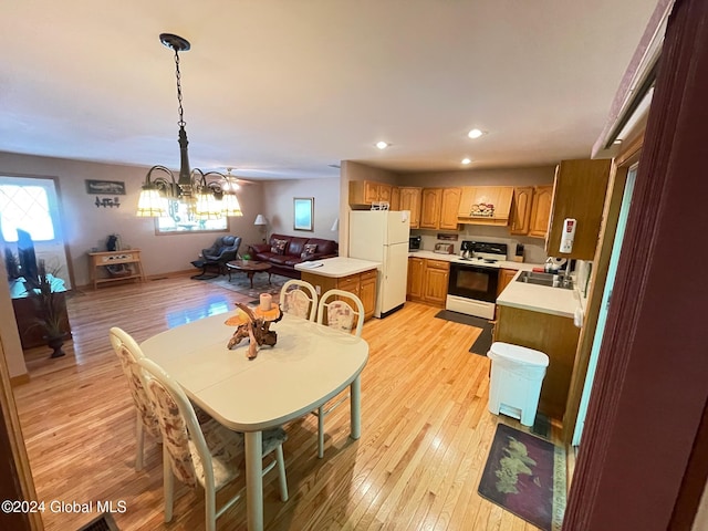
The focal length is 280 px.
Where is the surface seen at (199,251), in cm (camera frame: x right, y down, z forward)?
(-392, -35, 716)

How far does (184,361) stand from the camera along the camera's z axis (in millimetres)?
1697

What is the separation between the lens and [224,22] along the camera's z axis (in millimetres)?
1171

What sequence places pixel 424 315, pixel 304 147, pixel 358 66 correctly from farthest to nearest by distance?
pixel 424 315 > pixel 304 147 > pixel 358 66

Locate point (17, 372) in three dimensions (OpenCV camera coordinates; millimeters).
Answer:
(-3167, 1004, 2652)

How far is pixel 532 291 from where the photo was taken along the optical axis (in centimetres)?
285

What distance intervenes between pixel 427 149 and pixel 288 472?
338cm

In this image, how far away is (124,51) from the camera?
4.62 feet

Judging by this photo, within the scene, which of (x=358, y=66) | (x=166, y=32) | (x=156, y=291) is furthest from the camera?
(x=156, y=291)

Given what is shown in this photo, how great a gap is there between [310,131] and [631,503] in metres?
3.01

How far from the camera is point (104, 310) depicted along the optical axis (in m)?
4.52

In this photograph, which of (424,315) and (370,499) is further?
(424,315)

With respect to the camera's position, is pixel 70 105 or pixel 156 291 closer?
pixel 70 105

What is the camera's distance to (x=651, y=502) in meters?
0.55

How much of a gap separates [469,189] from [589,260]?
9.42 ft

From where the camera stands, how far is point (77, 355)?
319 centimetres

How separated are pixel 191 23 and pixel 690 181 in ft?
5.51

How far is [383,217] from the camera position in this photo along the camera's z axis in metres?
4.12

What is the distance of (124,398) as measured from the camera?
2504 millimetres

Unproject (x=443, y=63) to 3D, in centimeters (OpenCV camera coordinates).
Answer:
(45, -102, 142)

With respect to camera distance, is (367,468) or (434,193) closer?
(367,468)

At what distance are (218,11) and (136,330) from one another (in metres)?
4.10

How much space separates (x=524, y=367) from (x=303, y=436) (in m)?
1.79
